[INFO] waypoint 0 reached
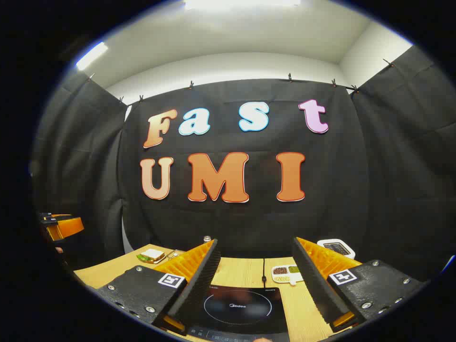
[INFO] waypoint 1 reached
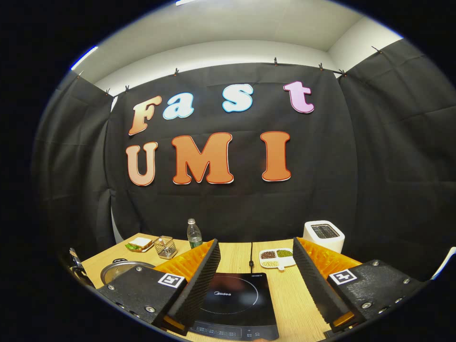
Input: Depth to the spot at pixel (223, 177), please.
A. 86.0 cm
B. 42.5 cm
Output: A
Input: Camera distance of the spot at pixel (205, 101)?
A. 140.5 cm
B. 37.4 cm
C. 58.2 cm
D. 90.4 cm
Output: D
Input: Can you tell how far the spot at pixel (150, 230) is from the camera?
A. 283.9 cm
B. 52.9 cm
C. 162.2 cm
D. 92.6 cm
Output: D
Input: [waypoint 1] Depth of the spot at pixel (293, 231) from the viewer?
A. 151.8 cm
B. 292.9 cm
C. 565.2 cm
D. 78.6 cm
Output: D
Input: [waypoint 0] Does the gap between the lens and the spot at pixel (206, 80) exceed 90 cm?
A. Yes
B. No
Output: A
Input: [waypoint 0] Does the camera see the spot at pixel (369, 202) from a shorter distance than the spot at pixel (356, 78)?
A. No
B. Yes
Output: B
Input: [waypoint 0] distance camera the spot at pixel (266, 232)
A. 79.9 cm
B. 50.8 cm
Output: A
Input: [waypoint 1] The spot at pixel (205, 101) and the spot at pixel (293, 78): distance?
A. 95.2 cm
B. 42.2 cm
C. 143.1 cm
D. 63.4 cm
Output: D
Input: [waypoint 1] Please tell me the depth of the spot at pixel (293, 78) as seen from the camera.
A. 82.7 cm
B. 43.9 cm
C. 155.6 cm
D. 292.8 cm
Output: A
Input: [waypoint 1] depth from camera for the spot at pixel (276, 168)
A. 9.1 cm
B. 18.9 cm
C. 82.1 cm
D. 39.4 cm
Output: C
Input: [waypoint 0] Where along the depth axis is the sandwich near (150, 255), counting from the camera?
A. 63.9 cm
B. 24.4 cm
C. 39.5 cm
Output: A
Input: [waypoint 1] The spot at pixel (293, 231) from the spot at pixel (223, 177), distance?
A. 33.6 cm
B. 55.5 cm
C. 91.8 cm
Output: B
